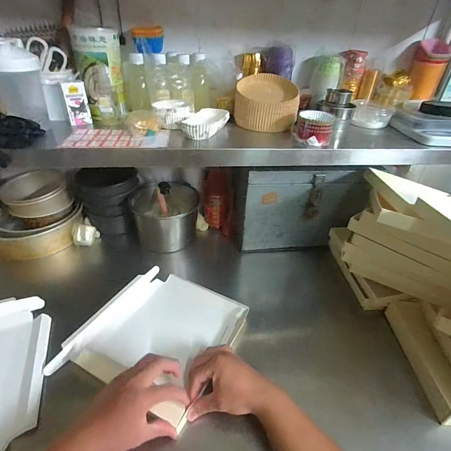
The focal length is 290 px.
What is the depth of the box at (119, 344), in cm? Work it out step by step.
Endpoints: (44, 367), (183, 428)
True size ≈ 30.9 cm
Apparent size = √((183 - 44)² + (428 - 367)²) = 152 px
Distance from the camera = focal length · true size / apparent size = 290 · 30.9 / 152 = 59.0 cm
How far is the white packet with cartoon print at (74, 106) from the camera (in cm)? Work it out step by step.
Endpoints: (71, 81), (82, 126)
True size ≈ 10.3 cm
Apparent size = √((82 - 71)² + (126 - 81)²) = 46 px
Distance from the camera = focal length · true size / apparent size = 290 · 10.3 / 46 = 64.9 cm
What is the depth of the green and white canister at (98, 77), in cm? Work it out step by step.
Endpoints: (94, 27), (104, 127)
True size ≈ 23.0 cm
Apparent size = √((104 - 94)² + (127 - 27)²) = 100 px
Distance from the camera = focal length · true size / apparent size = 290 · 23.0 / 100 = 66.7 cm
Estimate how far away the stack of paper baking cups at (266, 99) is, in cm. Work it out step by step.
Endpoints: (234, 103), (299, 103)
True size ≈ 15.6 cm
Apparent size = 299 - 234 = 65 px
Distance from the camera = focal length · true size / apparent size = 290 · 15.6 / 65 = 69.6 cm
